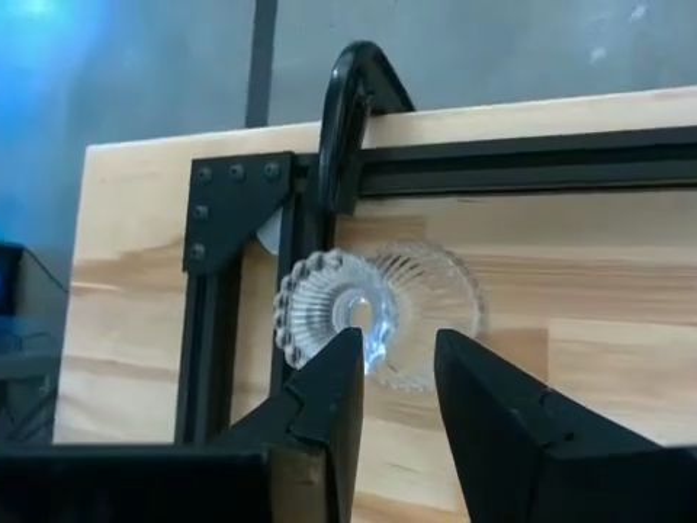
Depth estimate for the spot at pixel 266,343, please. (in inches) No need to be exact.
10 in from the camera.
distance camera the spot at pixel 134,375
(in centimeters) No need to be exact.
It's about 28 cm away.
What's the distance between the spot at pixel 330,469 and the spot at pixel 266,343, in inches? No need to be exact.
About 8 in apart.
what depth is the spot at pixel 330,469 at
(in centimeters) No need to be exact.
About 6 cm.
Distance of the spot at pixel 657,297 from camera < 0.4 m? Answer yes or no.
Yes
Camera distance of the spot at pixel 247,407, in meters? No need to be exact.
Roughly 0.25 m.
